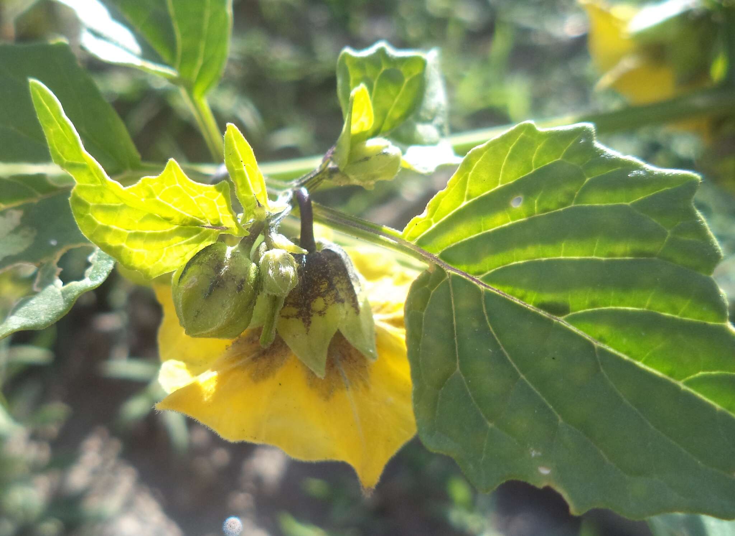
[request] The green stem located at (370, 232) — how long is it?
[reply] Along its longest axis, the green stem located at (370, 232) measures 1.6 centimetres.
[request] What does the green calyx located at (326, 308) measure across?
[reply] To grasp the green calyx located at (326, 308), the gripper must open about 1.0 centimetres.
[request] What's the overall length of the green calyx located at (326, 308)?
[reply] The maximum extent of the green calyx located at (326, 308) is roughly 1.5 centimetres.
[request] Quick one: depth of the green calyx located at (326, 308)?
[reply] Seen from the camera, the green calyx located at (326, 308) lies at a depth of 9.1 centimetres.
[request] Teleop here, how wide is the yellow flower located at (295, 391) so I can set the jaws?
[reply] Width-wise, the yellow flower located at (295, 391) comes in at 2.8 centimetres.
